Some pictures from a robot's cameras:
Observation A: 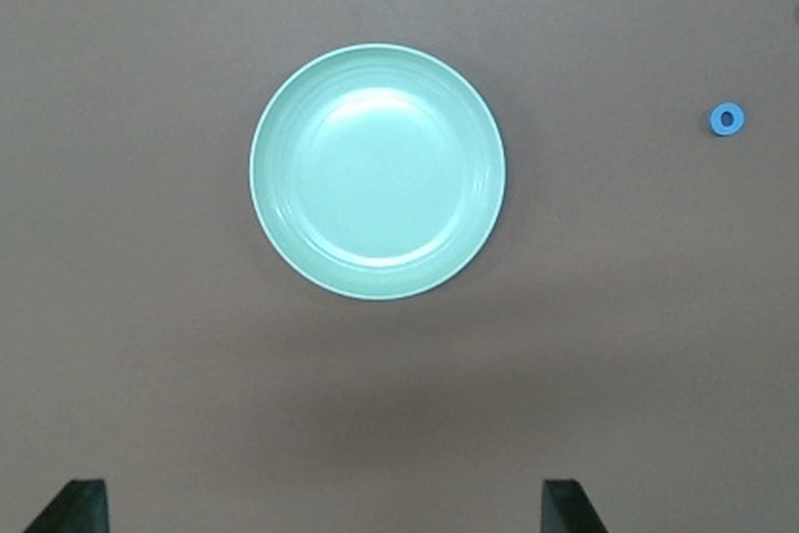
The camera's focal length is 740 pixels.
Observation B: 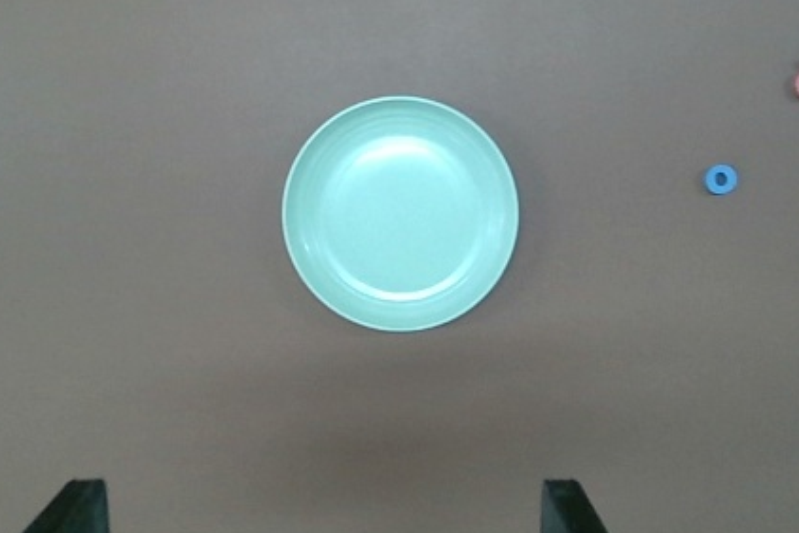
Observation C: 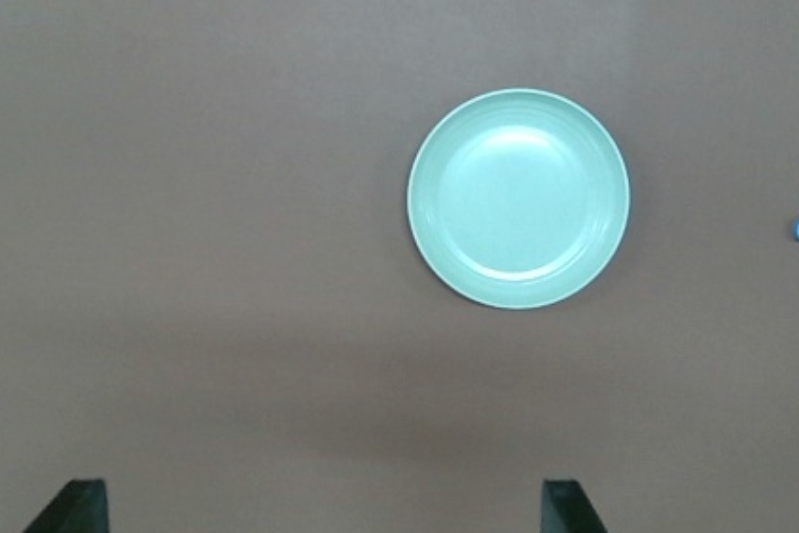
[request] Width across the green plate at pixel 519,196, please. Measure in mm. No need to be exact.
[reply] 199
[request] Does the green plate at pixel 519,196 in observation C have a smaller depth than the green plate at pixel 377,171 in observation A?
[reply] No.
